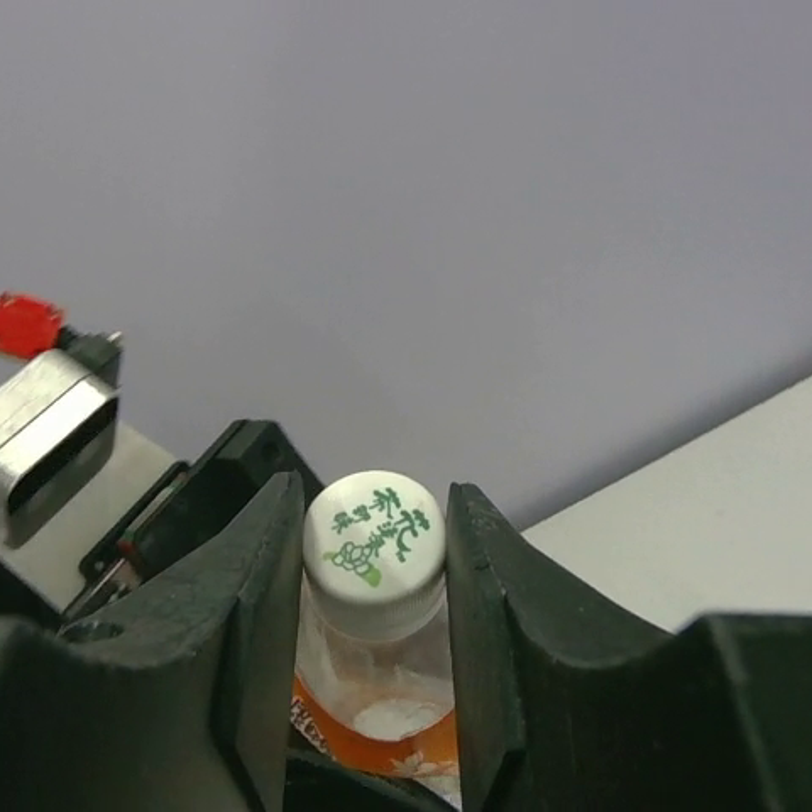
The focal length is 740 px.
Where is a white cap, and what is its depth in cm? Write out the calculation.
Location: (373, 550)
Edge pixels: (373, 471), (373, 638)
Span in pixels = 638 - 471 = 167 px
True span ≈ 3.2 cm
Depth = focal length · true span / span in pixels = 740 · 3.2 / 167 = 14.2 cm
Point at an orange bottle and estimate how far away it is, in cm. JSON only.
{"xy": [373, 689], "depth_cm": 16.2}
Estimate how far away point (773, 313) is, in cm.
79.3
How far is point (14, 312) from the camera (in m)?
0.211
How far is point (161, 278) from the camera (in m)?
0.555
